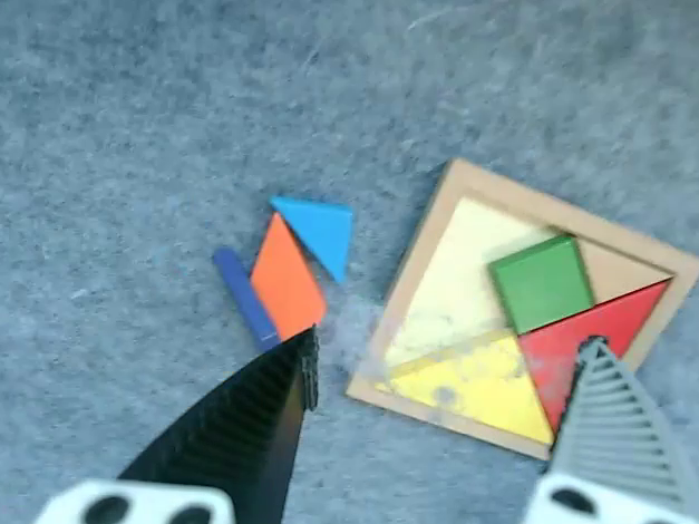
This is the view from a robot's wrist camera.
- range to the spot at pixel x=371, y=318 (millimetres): 235
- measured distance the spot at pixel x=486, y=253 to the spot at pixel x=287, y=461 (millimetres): 147
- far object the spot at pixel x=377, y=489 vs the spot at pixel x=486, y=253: spot at pixel x=377, y=489
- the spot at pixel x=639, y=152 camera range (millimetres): 211
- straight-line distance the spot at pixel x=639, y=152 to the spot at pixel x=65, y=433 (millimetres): 299
